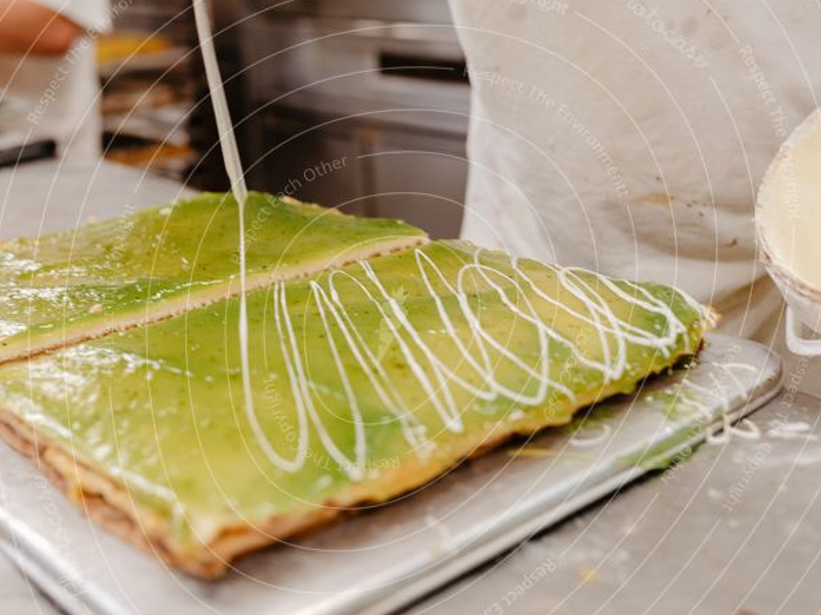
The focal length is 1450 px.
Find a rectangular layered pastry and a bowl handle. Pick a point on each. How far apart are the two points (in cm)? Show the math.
Rectangular layered pastry: pixel (331, 391), depth ≈ 94.7 cm
Bowl handle: pixel (814, 342), depth ≈ 98.5 cm
Offset in the image plane ≈ 32.7 cm
Depth offset = 98.5 - 94.7 = 3.8 cm
Total distance = √(offset in the image plane² + depth offset²) = √(32.7² + 3.8²) = 32.9 cm
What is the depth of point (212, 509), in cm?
83.9
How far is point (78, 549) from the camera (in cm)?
87.1
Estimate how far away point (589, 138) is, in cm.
130.5
